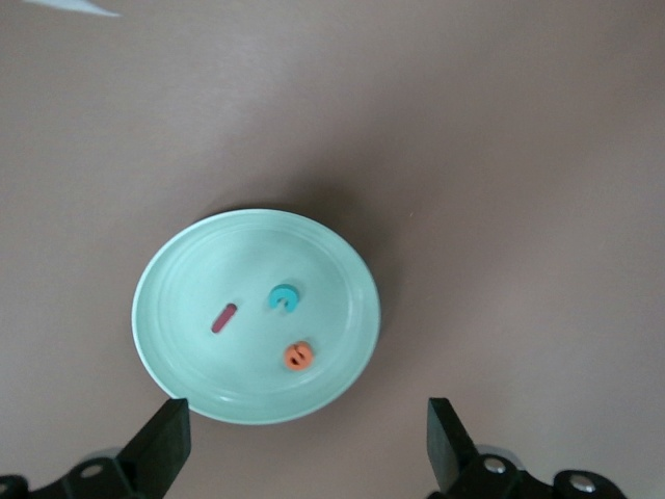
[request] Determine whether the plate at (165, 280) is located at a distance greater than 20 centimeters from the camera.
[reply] yep
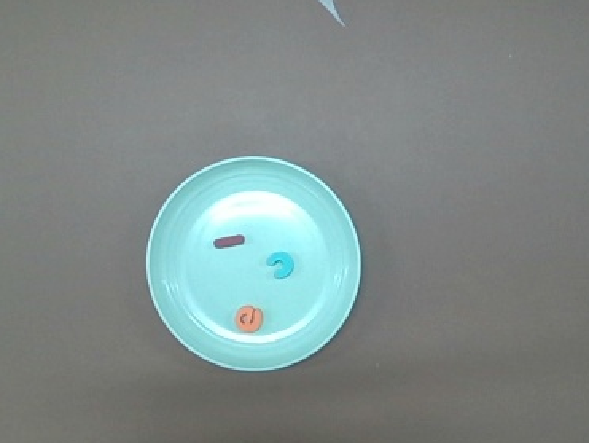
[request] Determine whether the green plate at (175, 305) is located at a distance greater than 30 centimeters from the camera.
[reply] yep
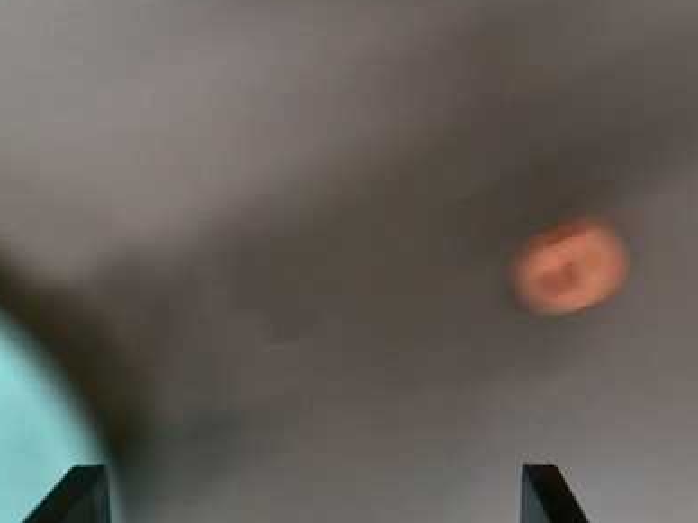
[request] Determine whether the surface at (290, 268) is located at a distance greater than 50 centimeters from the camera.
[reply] nope
